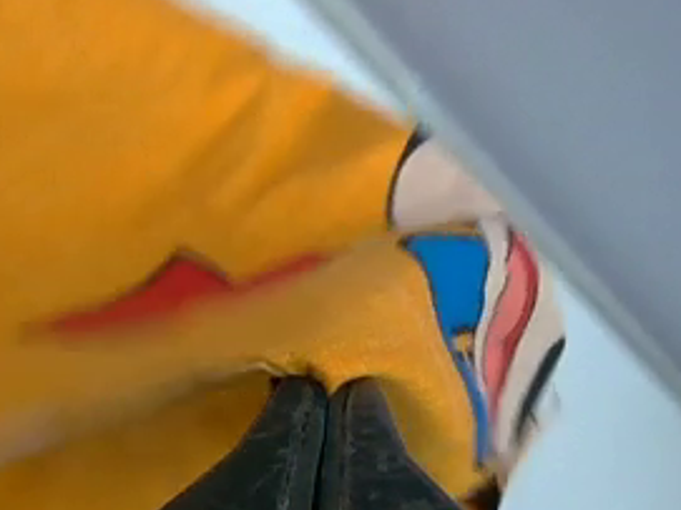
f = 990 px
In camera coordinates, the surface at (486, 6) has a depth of 0.535 metres.
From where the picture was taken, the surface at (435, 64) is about 0.576 metres away.
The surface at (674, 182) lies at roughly 0.629 metres from the camera.
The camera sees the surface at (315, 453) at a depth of 0.110 metres.
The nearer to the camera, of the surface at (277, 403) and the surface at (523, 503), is the surface at (277, 403).
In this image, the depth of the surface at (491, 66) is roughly 0.569 metres.
